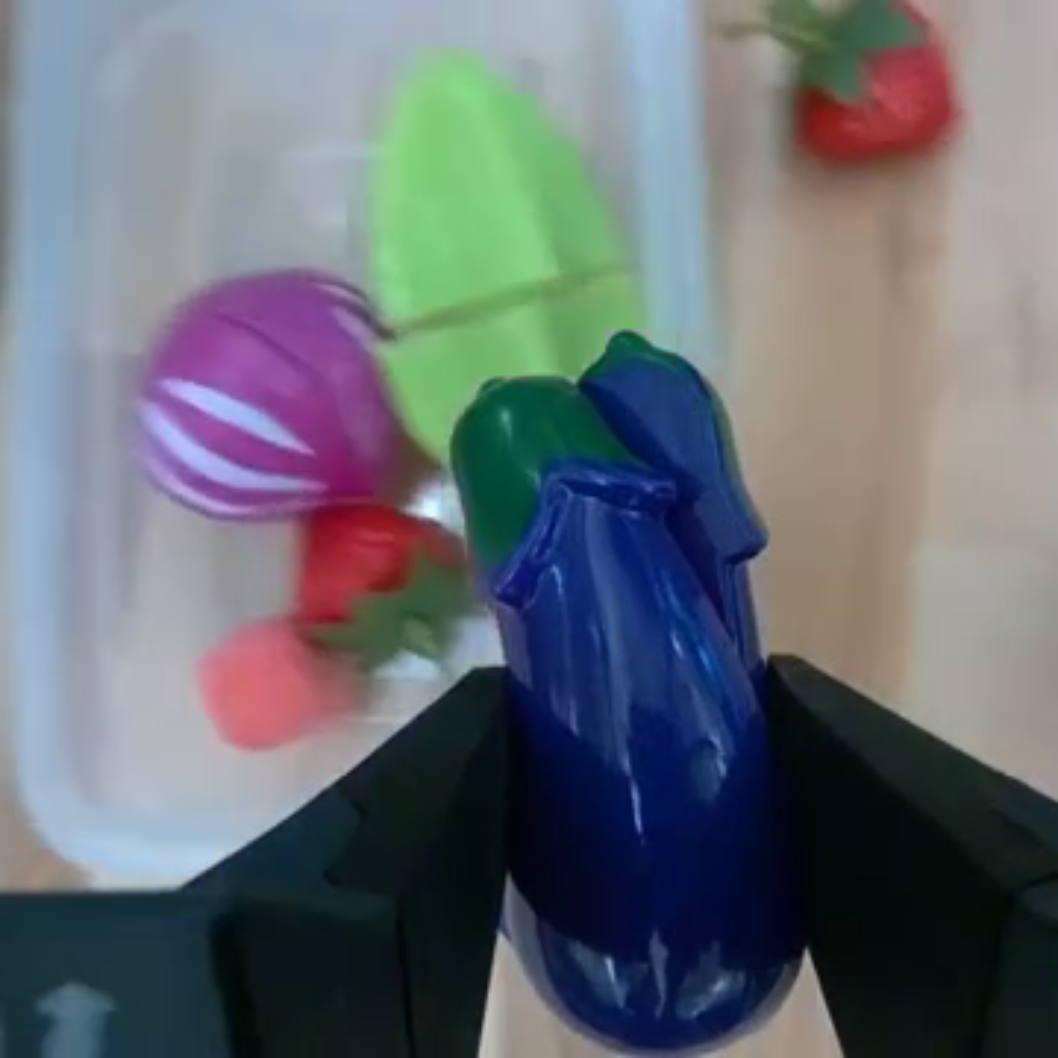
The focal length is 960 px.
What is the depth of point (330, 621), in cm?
18.5
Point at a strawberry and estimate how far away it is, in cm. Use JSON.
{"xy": [380, 559], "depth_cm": 18.3}
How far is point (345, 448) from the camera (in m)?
0.177
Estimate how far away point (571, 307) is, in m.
0.171
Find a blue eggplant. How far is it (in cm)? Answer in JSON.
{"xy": [648, 392], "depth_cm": 10.5}
